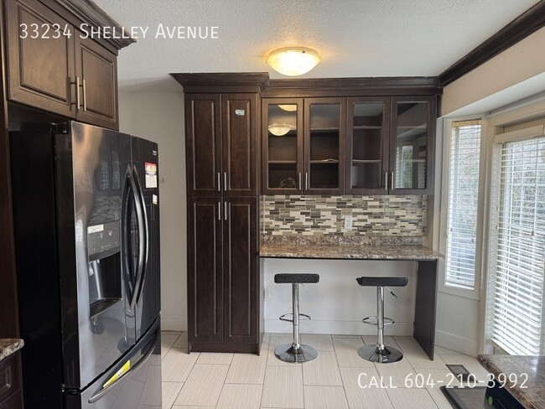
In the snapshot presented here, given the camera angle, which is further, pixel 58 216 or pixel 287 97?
pixel 287 97

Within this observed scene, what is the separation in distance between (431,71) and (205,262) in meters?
2.41

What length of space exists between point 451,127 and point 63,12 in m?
2.88

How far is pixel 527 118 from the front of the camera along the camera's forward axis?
2.38m

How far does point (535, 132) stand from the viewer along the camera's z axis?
7.48 ft

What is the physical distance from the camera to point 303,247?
3.13 metres

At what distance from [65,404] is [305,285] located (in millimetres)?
2326

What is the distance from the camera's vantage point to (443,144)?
2.98 metres

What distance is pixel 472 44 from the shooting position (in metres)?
2.15

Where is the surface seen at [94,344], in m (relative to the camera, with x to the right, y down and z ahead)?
(-0.73, 0.58, 1.39)

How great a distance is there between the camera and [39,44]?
1424 millimetres

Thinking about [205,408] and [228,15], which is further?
[205,408]

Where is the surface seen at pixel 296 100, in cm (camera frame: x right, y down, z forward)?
(21, -90, 295)

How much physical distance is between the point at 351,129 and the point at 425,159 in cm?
70

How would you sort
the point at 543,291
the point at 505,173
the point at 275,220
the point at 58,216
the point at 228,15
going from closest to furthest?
the point at 58,216, the point at 228,15, the point at 543,291, the point at 505,173, the point at 275,220

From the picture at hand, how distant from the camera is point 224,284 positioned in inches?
114

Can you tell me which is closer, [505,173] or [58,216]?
[58,216]

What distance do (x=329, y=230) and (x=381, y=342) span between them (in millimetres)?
1077

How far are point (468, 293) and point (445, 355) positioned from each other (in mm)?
567

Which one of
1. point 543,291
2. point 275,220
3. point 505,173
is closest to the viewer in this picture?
point 543,291

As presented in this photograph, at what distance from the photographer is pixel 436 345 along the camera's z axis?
10.1ft

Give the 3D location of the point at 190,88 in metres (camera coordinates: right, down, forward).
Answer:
(-0.67, -0.96, 2.79)

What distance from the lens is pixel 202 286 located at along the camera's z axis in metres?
2.92
